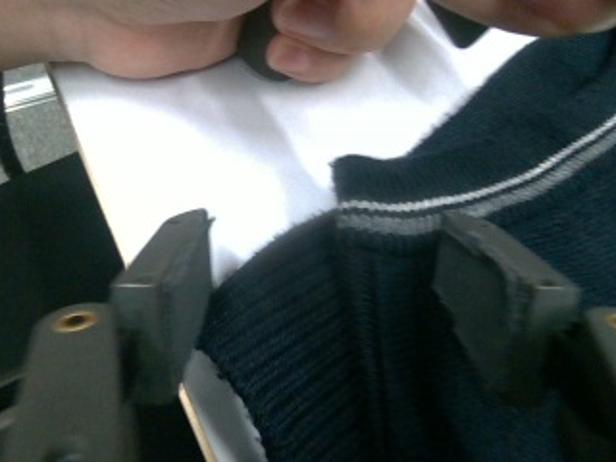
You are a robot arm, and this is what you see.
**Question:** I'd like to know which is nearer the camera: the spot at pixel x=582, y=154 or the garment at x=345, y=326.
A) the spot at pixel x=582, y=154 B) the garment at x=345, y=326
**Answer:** B) the garment at x=345, y=326

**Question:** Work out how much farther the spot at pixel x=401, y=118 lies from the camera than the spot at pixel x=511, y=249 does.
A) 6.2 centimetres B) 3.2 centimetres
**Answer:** A) 6.2 centimetres

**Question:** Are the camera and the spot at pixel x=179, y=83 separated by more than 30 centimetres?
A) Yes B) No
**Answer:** B) No

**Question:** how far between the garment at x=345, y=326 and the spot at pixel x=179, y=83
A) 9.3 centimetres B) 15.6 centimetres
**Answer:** A) 9.3 centimetres

